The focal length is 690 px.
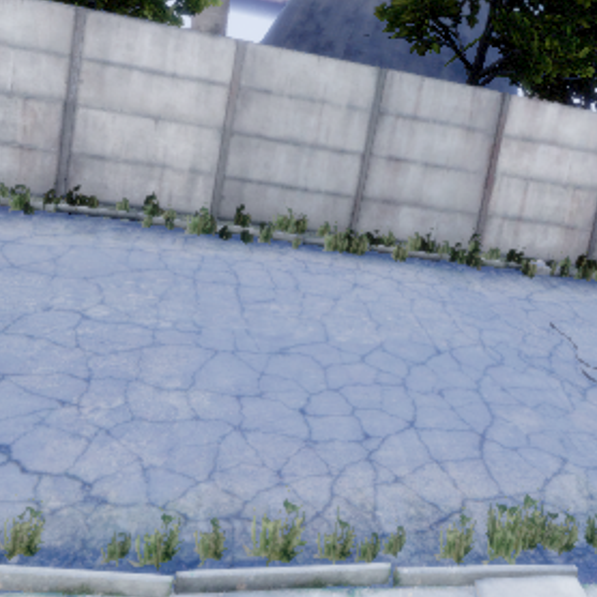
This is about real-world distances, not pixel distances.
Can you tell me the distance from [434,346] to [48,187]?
851cm

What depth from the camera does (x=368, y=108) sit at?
14.2m

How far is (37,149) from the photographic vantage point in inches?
563

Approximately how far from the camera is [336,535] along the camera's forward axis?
6.20 m

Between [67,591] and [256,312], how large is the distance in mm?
5417

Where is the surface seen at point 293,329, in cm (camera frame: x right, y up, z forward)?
(0, -39, 1042)

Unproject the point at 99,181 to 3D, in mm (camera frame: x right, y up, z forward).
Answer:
(-3798, 2422, 14576)

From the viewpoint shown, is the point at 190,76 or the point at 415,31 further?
the point at 415,31

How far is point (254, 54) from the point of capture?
13684mm

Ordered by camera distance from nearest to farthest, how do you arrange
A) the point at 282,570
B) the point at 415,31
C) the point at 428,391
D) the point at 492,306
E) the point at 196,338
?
the point at 282,570 → the point at 428,391 → the point at 196,338 → the point at 492,306 → the point at 415,31

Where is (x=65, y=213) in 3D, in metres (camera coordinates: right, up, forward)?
(-4.17, 1.70, 13.91)

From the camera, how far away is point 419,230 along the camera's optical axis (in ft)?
50.1

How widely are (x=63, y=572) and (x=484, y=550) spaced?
3388 mm

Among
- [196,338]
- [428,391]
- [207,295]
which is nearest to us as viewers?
[428,391]

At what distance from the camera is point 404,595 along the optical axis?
599 centimetres

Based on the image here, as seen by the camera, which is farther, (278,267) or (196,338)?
(278,267)

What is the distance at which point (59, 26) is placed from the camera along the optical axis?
529 inches

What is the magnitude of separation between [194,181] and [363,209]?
3555 millimetres

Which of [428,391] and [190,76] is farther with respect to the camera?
[190,76]

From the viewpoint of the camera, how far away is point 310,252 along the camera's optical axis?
13.8 m

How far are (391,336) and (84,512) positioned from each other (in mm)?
5203

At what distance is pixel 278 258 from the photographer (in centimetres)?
1322

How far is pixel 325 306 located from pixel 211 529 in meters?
5.30
